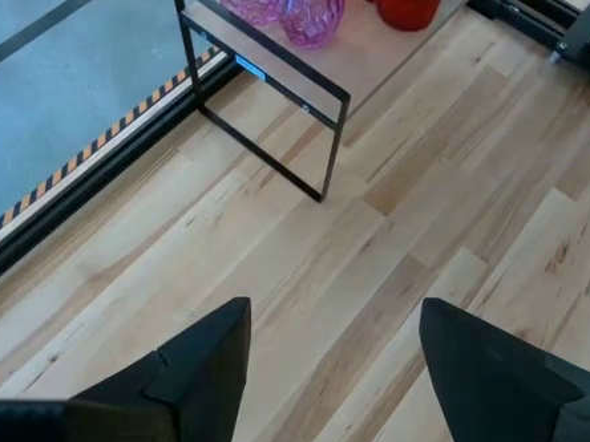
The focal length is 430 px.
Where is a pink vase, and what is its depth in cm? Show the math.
Location: (316, 27)
Opposite edges: (282, 24), (338, 24)
Size in pixels = 338 - 282 = 56 px
Real size ≈ 5.1 cm
Depth = focal length * real size / size in pixels = 430 * 5.1 / 56 = 39.2 cm
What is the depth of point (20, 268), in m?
0.464
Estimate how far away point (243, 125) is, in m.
0.546
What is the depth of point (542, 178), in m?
0.540
